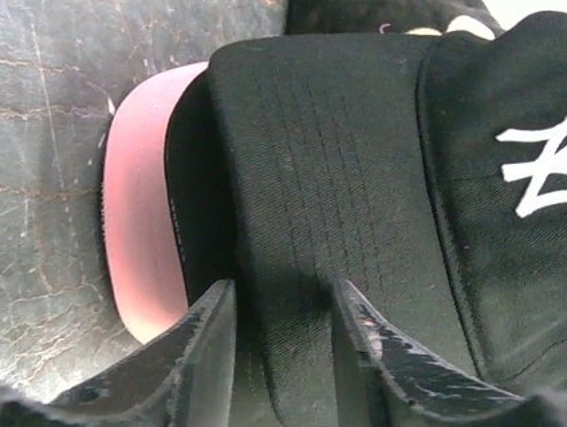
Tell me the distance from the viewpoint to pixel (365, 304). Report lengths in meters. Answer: 0.118
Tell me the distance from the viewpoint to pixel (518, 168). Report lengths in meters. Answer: 0.173
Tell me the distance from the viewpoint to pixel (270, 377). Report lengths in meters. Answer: 0.153
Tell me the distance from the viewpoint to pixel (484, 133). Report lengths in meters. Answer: 0.177
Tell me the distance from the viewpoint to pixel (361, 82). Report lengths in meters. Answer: 0.180
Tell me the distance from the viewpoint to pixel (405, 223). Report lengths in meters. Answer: 0.168
